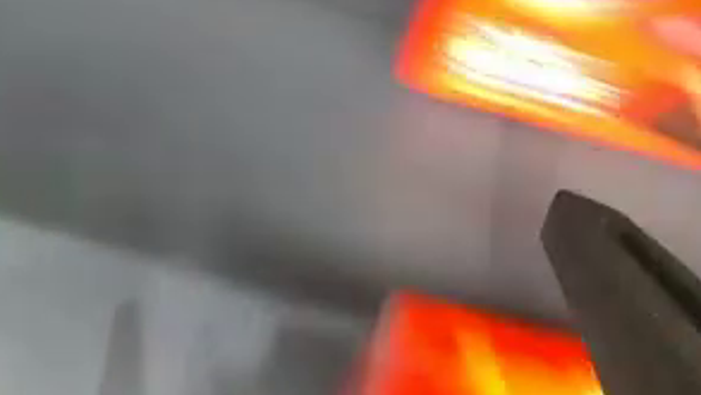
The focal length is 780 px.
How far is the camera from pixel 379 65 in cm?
38.9

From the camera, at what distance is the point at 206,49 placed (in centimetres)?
37.5

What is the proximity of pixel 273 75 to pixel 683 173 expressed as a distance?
0.191 m

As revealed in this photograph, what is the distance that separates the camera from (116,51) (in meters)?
0.363

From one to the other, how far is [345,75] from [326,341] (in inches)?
5.42

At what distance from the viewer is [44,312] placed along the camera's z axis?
28.3 centimetres

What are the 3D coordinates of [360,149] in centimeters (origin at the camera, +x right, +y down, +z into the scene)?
(0.3, -2.1, 36.1)

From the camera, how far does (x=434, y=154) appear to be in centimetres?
36.8

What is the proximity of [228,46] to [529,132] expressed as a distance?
14.7cm

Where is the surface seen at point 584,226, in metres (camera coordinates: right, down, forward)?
(0.033, 0.004, 0.122)

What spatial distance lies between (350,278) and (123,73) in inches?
5.65

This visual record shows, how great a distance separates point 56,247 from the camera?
11.77 inches

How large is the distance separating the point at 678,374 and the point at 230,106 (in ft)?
0.929

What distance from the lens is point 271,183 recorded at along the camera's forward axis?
1.119ft

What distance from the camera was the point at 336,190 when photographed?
34.6cm

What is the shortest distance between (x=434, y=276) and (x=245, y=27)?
0.506 ft

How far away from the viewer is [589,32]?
324 millimetres

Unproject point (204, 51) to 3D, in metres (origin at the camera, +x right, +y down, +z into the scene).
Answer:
(-0.070, -0.070, 0.374)
